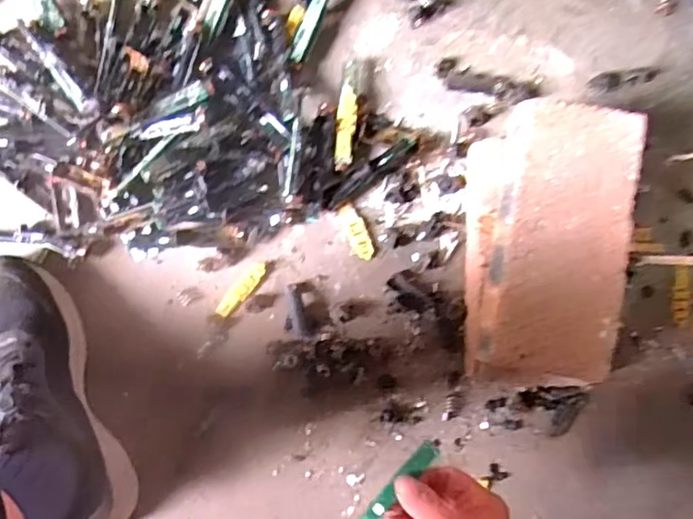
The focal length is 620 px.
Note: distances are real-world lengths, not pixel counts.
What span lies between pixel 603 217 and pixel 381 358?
0.754 feet

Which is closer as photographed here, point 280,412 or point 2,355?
point 2,355

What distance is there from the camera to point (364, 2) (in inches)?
23.25

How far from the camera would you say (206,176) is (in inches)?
21.54

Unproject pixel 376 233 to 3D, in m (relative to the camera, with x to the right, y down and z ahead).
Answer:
(0.028, -0.025, 0.593)

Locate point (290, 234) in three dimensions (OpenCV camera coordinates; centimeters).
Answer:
(-5.3, -2.4, 58.3)

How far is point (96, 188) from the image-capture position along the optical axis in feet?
1.790

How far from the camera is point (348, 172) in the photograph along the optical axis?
575mm

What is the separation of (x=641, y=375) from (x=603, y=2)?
360 millimetres

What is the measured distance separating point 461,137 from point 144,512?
18.19 inches

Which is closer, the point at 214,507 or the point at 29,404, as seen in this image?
the point at 29,404

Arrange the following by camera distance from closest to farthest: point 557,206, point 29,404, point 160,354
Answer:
point 29,404 → point 557,206 → point 160,354

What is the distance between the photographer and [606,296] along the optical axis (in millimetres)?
523

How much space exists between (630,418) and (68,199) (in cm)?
56.7

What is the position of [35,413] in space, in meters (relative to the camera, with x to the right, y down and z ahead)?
(-0.235, 0.116, 0.457)

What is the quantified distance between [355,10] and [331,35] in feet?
0.105

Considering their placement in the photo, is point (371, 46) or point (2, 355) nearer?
point (2, 355)

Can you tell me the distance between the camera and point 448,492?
483 mm

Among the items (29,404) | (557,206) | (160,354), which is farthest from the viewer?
(160,354)

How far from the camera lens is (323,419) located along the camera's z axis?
59.0 centimetres

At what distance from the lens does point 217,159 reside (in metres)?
0.538

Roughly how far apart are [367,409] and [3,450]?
31.2 centimetres

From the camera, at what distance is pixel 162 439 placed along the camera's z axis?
22.45 inches
